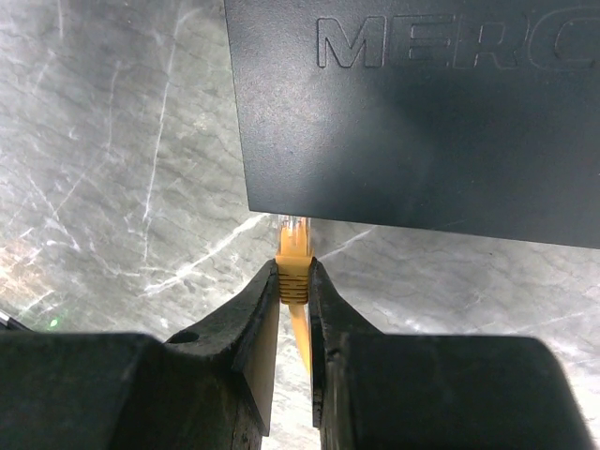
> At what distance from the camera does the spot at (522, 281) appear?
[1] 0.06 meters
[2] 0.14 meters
2
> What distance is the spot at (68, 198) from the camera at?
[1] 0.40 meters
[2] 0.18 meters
2
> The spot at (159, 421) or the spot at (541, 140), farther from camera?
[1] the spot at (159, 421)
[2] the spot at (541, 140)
2
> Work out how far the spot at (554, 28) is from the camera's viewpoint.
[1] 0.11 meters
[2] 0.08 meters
2
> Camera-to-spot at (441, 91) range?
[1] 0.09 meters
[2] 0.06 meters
1
